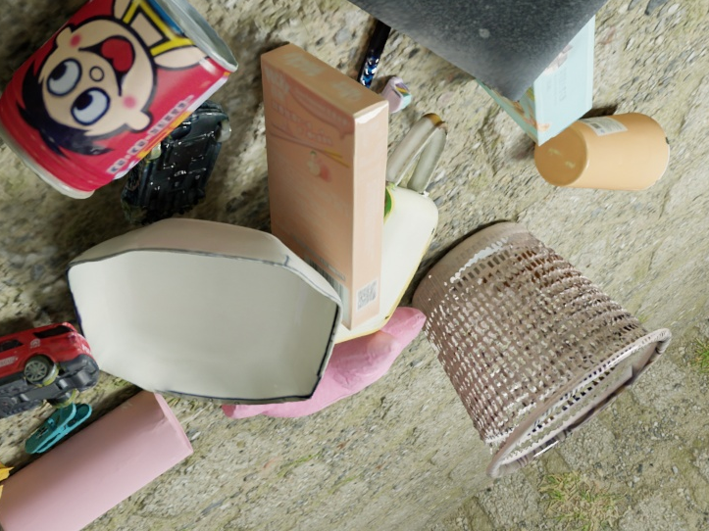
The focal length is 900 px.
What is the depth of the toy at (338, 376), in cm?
80.1
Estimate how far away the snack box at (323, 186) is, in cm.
52.7
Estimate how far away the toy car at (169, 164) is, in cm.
50.0
